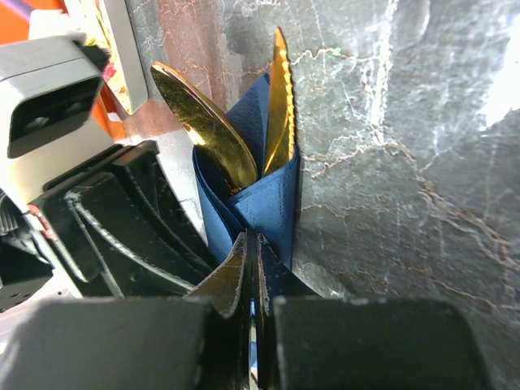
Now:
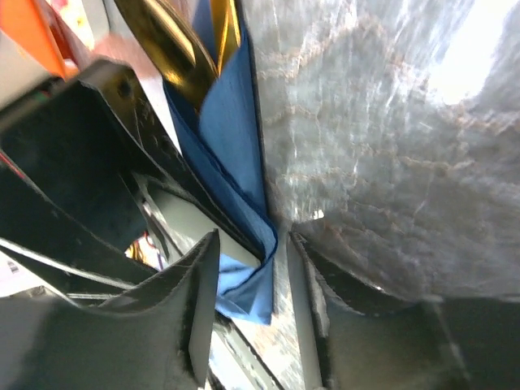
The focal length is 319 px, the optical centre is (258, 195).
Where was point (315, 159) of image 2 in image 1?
[343, 258]
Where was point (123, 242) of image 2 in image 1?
hidden
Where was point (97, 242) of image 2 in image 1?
hidden
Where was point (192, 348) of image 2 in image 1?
on the gripper
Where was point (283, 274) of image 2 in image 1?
hidden
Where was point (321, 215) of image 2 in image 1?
hidden
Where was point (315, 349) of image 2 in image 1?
on the gripper
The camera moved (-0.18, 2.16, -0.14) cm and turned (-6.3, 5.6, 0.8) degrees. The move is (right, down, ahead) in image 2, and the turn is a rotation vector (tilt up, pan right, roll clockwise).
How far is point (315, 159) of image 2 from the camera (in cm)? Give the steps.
Match in image 1: (343, 258)
Lens distortion: small
Corrected for the turn = (343, 258) rotated by (6.3, -5.6, -0.8) degrees = (310, 220)
Disparity in y = 220 - 159 = 61 px
Pixels from centre = 220 - 195 = 25 px
Depth = (focal length * move down - pixels from centre * move ahead) / disparity = (319 * 2.16 - 25 * (-0.14)) / 61 = (689.04 - (-3.5)) / 61 = 692.54 / 61 = 11.4 cm
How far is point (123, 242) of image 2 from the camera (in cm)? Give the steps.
Match in image 1: hidden, so can't triangulate
Depth ≈ 18.6 cm
